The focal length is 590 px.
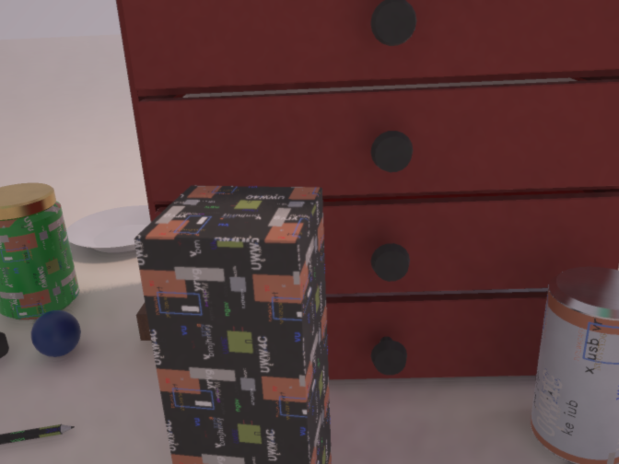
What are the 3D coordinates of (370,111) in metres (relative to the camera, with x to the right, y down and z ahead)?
(0.041, -0.082, 0.399)

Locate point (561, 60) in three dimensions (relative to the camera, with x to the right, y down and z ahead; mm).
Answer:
(164, -112, 384)

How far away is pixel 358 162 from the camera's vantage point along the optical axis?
0.413 m

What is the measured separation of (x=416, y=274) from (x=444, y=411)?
0.357 ft

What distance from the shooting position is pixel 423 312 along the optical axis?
1.506ft

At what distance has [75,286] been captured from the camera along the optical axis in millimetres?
636

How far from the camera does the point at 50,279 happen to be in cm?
59.8

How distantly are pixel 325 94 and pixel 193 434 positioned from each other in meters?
0.229

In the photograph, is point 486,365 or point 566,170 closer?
point 566,170

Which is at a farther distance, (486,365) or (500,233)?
(486,365)

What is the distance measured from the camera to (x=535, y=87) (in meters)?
0.391

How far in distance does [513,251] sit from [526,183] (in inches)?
2.09

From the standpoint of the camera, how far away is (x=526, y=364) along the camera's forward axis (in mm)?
476

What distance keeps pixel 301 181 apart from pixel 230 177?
0.166ft

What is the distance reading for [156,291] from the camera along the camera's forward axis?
0.268m

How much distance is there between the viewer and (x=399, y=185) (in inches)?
16.49

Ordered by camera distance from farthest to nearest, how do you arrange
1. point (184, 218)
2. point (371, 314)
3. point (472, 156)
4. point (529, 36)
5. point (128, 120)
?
point (128, 120) > point (371, 314) > point (472, 156) > point (529, 36) > point (184, 218)
